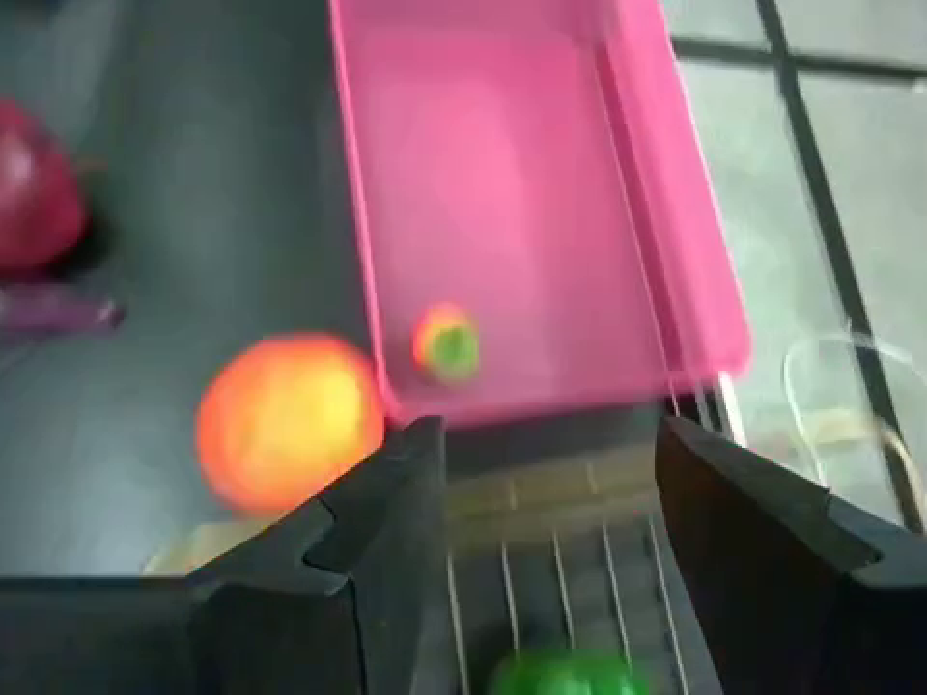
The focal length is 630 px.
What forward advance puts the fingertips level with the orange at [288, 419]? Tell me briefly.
Something like 0.116 meters.
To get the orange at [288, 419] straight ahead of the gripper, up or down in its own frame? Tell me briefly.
Shift down.
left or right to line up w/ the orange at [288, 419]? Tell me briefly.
Hmm, left.
